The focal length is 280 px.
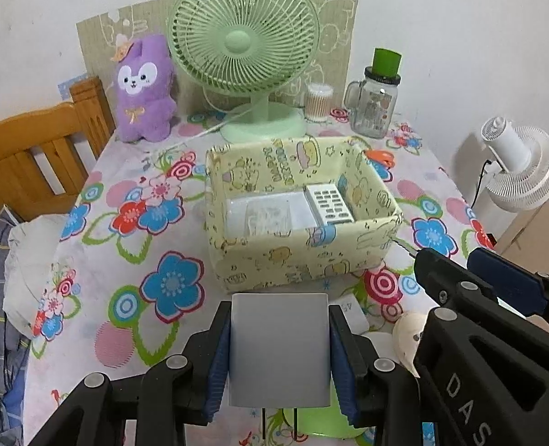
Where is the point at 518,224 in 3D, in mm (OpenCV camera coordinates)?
(1200, -15, 993)

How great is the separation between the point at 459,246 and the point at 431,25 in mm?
518

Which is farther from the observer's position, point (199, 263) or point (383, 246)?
point (199, 263)

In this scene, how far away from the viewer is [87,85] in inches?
17.83

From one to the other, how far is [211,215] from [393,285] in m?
0.233

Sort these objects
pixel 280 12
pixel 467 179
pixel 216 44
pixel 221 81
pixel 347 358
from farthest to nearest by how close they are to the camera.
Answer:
pixel 467 179 → pixel 221 81 → pixel 216 44 → pixel 280 12 → pixel 347 358

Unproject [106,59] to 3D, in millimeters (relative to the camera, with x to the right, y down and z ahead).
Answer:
(-367, -364, 456)

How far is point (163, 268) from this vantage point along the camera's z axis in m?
0.333

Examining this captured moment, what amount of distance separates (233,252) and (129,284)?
0.174 metres

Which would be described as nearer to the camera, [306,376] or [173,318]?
[306,376]

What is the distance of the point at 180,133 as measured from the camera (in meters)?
0.539

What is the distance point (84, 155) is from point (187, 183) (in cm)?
43.0

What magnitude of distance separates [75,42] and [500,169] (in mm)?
1126

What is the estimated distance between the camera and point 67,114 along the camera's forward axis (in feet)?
1.612

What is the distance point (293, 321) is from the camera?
0.100 m

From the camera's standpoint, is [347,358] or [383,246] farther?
[383,246]

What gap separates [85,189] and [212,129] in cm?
27.6

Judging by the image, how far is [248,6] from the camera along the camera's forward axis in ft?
0.894

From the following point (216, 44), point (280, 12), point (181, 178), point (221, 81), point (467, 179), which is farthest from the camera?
point (467, 179)

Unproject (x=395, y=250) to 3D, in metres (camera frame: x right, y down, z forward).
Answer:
(0.166, 0.036, 0.357)

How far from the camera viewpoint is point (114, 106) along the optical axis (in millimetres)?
540

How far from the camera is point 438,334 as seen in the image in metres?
0.059

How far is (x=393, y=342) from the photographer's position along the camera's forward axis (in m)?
0.256
